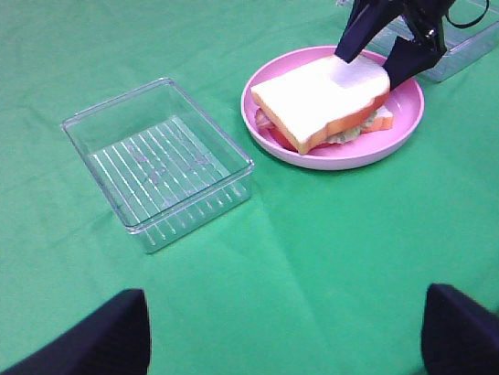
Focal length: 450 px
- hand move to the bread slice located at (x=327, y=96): right: 5.4 cm / up: 0.2 cm / forward: 40.5 cm
